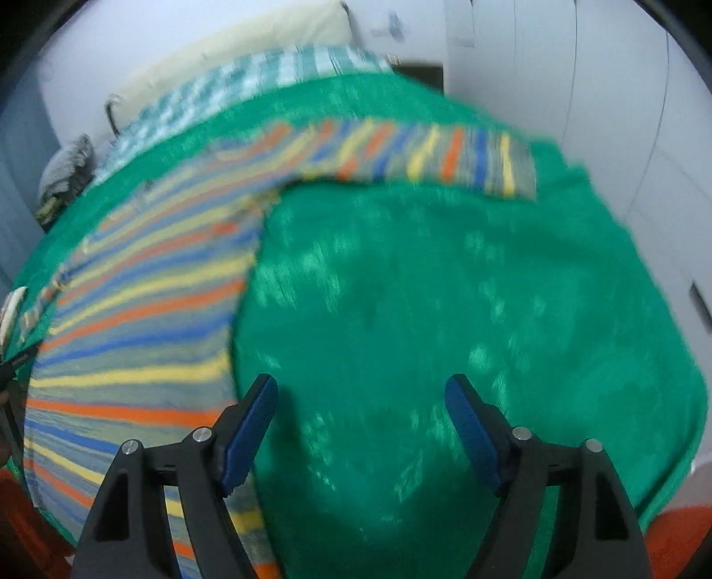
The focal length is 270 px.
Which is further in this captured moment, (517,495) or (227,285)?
(227,285)

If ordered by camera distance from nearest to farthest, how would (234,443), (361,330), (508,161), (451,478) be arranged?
(234,443) < (451,478) < (361,330) < (508,161)

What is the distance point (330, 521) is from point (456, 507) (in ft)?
0.165

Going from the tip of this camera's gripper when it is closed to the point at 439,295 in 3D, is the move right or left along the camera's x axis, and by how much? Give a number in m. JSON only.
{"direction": "right", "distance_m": 0.041}

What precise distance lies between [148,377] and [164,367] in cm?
1.5

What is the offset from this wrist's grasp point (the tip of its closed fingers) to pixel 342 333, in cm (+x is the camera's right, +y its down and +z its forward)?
(-1.0, -2.3, 0.7)

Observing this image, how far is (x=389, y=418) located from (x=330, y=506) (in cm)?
4.6

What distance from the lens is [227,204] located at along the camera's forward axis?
0.738ft

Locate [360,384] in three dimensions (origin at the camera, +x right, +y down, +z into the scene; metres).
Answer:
(0.000, 0.035, 0.120)

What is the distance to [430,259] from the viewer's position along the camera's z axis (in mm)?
157

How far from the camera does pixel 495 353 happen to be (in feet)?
0.384

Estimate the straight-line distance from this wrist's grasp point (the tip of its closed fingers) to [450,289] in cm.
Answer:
6.7

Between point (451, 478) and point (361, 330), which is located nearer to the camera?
point (451, 478)

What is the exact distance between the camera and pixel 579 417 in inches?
3.50

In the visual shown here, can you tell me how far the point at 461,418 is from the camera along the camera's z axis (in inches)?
3.48

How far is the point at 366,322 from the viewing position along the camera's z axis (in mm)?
138

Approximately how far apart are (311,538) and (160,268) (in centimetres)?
22.3

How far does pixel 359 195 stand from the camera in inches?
7.95

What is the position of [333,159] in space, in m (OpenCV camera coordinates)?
(-0.025, -0.140, 0.238)

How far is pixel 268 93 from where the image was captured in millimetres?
693

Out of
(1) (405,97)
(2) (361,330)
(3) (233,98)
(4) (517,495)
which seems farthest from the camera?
(3) (233,98)

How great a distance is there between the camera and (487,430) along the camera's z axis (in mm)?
71

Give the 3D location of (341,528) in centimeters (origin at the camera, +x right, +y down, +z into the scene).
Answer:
(-0.7, 8.8, 8.4)

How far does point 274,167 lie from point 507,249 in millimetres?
233

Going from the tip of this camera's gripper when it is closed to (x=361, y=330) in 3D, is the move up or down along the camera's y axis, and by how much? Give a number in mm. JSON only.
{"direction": "up", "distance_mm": 24}

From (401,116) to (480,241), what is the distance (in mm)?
267

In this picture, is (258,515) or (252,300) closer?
(258,515)
